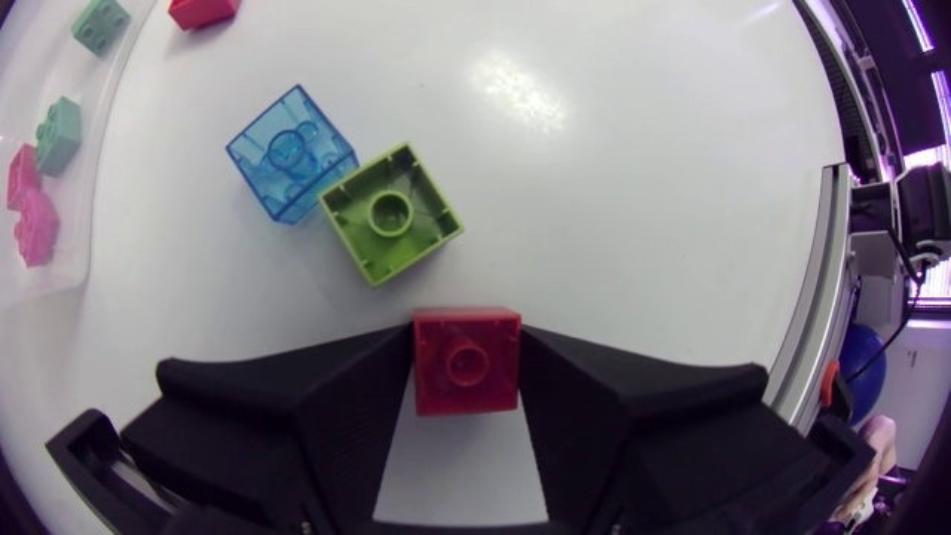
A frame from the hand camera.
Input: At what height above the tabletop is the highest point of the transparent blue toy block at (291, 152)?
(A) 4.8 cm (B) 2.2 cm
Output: (B) 2.2 cm
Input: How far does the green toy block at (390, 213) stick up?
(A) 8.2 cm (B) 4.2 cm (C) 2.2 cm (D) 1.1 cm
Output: (C) 2.2 cm
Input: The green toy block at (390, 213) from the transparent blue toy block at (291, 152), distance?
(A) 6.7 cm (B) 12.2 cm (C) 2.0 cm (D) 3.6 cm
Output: (D) 3.6 cm
